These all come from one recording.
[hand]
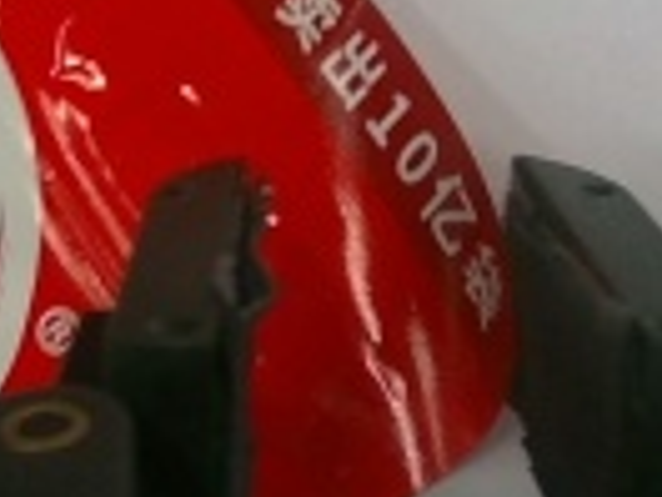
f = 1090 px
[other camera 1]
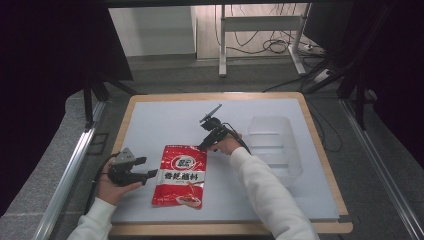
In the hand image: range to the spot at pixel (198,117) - 12.6 cm
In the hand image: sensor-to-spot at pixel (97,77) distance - 13.0 cm
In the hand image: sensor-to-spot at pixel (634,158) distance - 11.8 cm
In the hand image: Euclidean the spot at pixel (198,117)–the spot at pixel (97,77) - 1.5 cm
